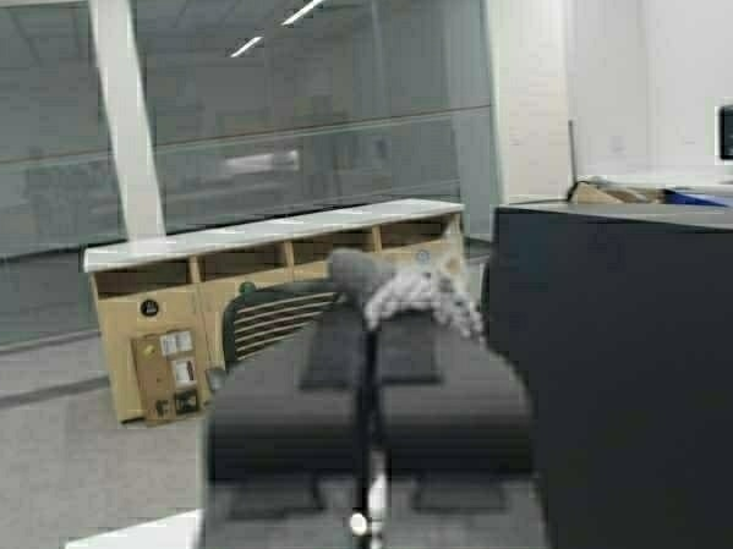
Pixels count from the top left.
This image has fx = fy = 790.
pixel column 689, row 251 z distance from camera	412 mm
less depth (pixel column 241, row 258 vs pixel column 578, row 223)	Pixel column 578, row 223
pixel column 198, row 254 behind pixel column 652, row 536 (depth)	3101 mm
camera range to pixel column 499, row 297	503 mm
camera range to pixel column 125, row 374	3526 mm
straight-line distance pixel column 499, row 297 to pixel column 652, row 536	168 mm
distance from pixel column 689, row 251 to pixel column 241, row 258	3278 mm
